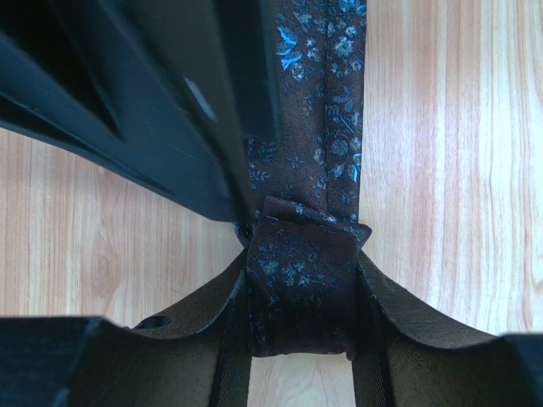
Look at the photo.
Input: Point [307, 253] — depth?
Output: Approximately 12.1 cm.
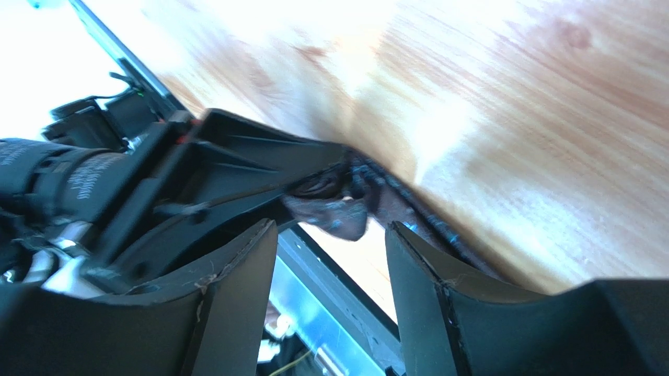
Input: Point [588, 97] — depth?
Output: Approximately 8.8 cm.
